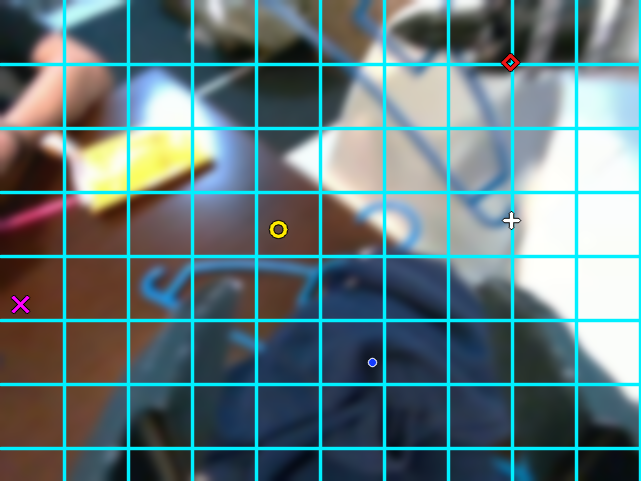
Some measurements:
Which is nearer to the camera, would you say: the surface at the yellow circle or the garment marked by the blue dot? garment marked by the blue dot
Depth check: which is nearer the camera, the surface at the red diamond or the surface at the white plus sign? surface at the red diamond
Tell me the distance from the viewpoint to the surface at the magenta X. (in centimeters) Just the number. 38.4
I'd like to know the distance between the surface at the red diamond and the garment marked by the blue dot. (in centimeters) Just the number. 24.5
